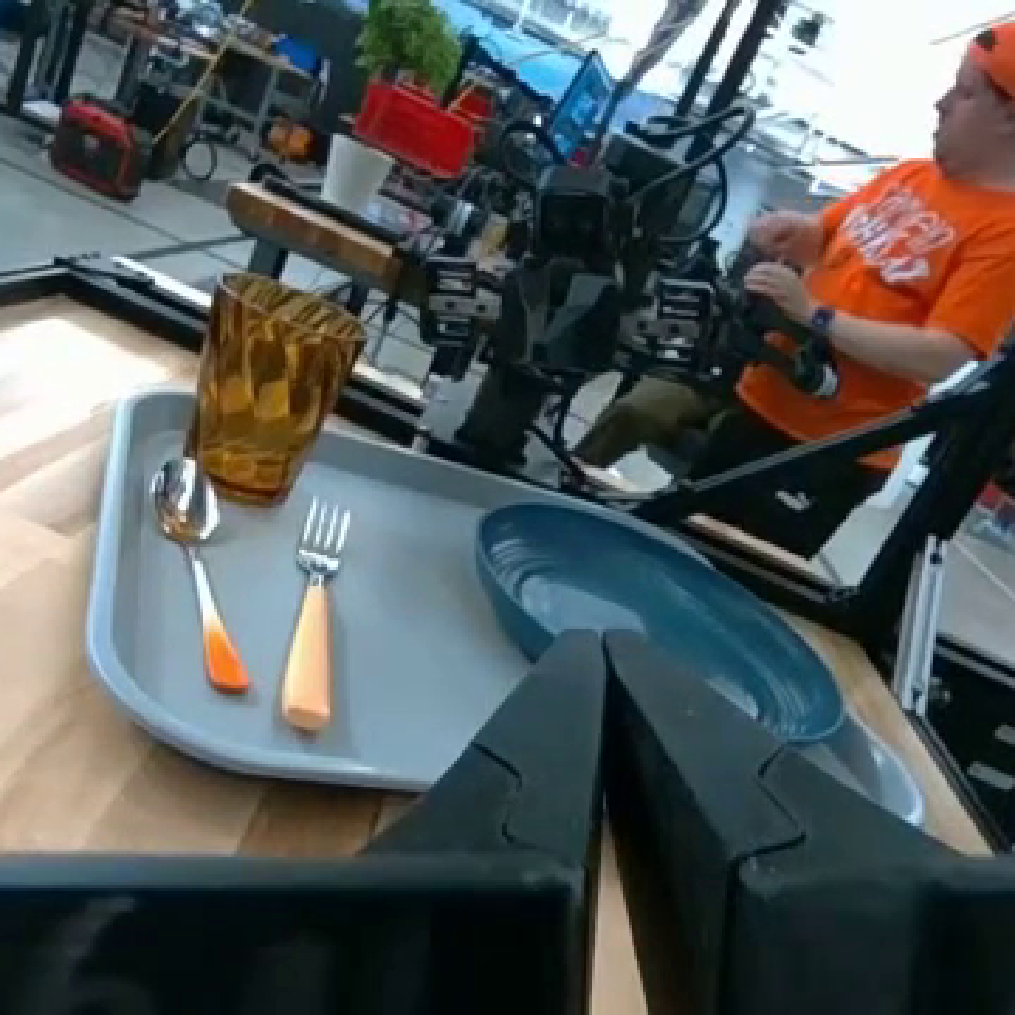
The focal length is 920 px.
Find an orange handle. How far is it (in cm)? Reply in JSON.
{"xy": [308, 658], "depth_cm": 40.9}
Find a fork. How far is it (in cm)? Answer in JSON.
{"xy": [328, 520], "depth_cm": 57.1}
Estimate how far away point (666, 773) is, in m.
0.075
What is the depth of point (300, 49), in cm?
509.7
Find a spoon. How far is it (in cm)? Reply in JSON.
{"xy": [184, 494], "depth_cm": 49.2}
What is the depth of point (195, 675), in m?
0.386
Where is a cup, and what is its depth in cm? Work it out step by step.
Position in the image: (283, 339)
Edge pixels: (201, 367), (324, 417)
Apparent span = √((324 − 201)² + (417 − 367)²) = 133 px
Physical span ≈ 7.4 cm
Distance = focal length × physical span / apparent span = 920 × 7.4 / 133 = 51.2 cm
